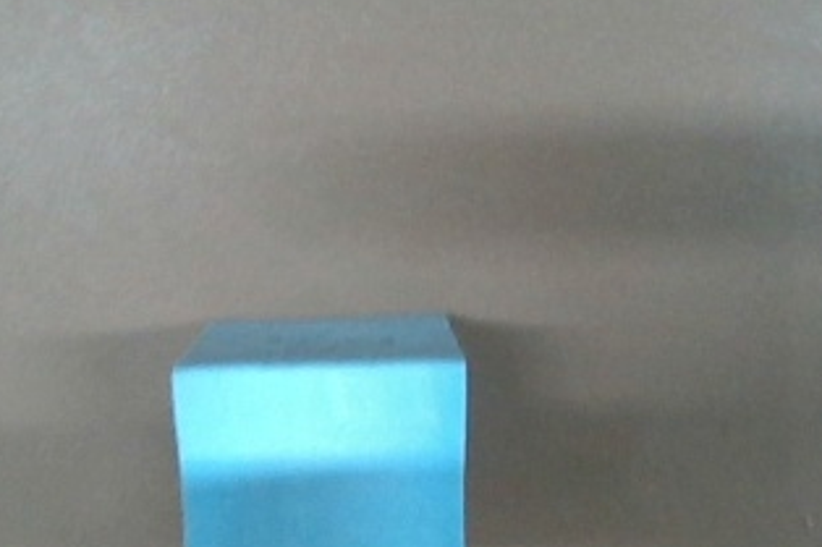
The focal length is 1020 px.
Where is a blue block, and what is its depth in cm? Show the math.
Location: (320, 427)
Opposite edges: (185, 485), (462, 474)
Apparent size = sqrt((462 - 185)^2 + (485 - 474)^2) = 277 px
Actual size ≈ 5.6 cm
Distance = focal length * actual size / apparent size = 1020 * 5.6 / 277 = 20.6 cm
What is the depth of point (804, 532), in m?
0.267
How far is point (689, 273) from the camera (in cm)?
25.9
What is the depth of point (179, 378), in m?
0.202
